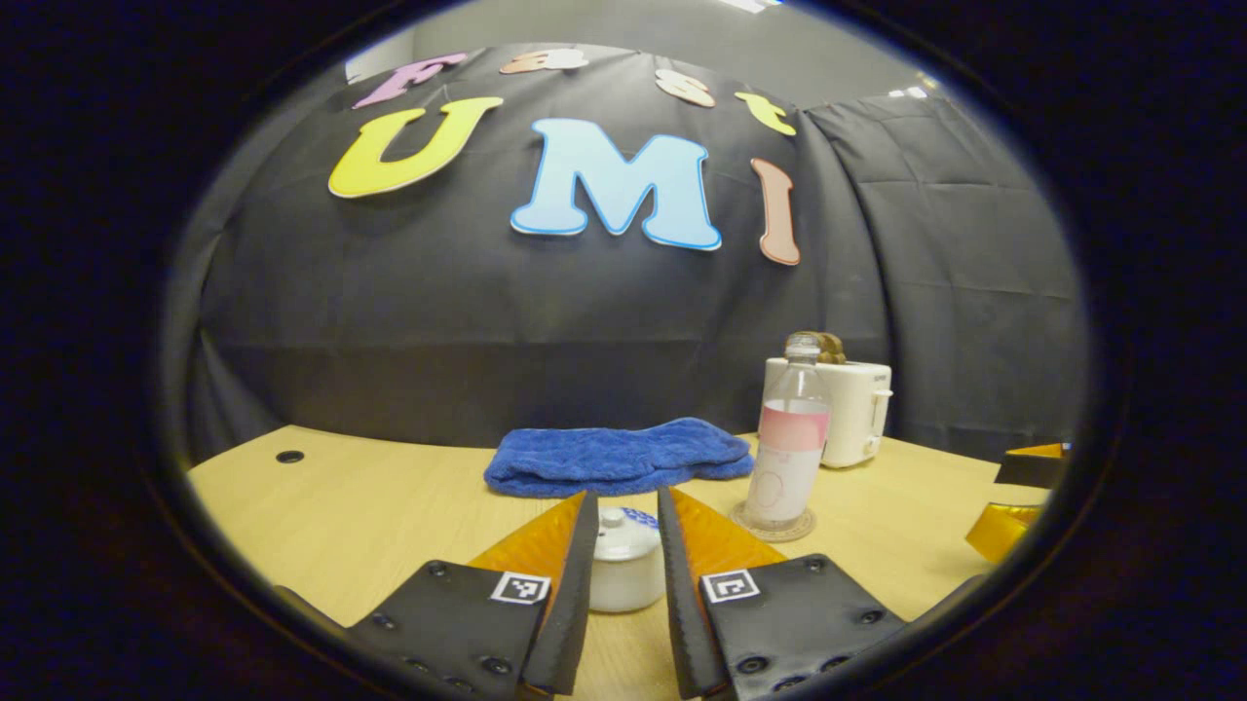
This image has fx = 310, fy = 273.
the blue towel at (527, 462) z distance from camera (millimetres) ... 336
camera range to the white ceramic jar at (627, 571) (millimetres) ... 138
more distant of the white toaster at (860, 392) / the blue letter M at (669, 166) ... blue letter M
